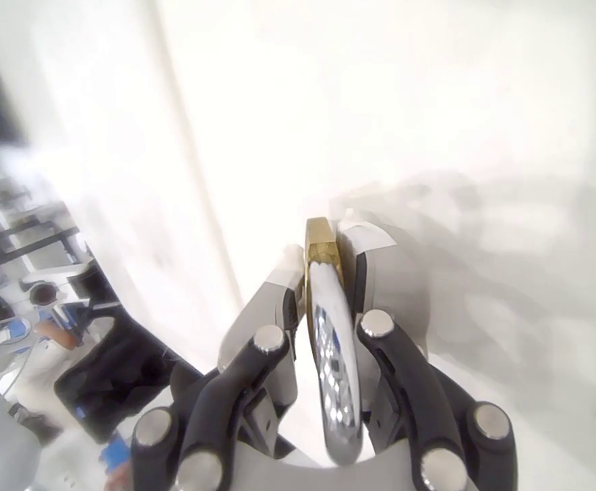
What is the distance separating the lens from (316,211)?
0.131 m

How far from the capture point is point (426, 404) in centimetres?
6.4

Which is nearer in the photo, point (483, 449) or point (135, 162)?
point (483, 449)

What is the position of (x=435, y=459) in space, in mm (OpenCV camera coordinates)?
(25, 39, 54)

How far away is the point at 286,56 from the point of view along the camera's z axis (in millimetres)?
107

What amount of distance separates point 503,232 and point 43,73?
1.263 ft

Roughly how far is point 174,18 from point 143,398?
2155mm

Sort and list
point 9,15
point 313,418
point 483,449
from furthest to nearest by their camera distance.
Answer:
point 9,15 > point 313,418 > point 483,449

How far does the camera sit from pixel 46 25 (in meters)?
0.246

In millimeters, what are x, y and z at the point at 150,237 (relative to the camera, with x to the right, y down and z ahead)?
(-124, -7, 287)

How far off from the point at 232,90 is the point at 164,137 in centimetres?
7.5

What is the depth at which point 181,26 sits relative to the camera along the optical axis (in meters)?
0.139

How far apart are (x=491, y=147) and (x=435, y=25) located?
0.032 m

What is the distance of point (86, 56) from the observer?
8.59 inches

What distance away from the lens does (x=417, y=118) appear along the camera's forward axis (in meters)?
0.085

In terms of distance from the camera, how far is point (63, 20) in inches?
8.69

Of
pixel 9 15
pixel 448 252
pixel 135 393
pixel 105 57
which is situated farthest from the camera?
pixel 135 393

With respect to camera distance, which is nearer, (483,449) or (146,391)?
(483,449)

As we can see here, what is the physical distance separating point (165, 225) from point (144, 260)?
10.9cm

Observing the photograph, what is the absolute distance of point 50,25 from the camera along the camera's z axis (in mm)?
240

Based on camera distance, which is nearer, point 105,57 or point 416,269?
point 416,269

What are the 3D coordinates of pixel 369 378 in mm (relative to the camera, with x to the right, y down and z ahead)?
(19, 35, 83)
